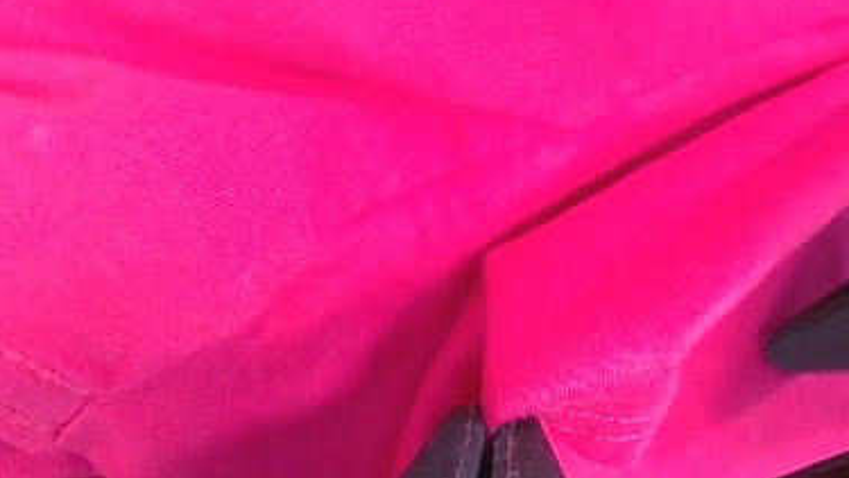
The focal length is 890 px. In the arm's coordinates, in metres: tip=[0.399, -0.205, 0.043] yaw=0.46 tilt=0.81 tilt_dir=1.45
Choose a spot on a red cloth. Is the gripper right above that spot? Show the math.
Red cloth: at (501, 89)
Where the gripper would land: (454, 398)
Offset right in the picture ≈ 0.008 m
Offset up in the picture ≈ 0.055 m
Picture right, in the arm's axes = (cos(yaw), sin(yaw)) = (cos(0.46), sin(0.46)) = (0.896, 0.444)
Picture up, in the arm's axes = (-sin(yaw), cos(yaw)) = (-0.444, 0.896)
Move = offset right × picture right + offset up × picture up = 0.008 × (0.896, 0.444) + 0.055 × (-0.444, 0.896) = (-0.017, 0.053) m
Target = tip + move = (0.399, -0.205) + (-0.017, 0.053) = (0.382, -0.152) m
Distance to move = √((-0.017)² + 0.053²) = 0.056 m
Lined up (within 0.02 m)? 0.056 ≥ 0.02, so no
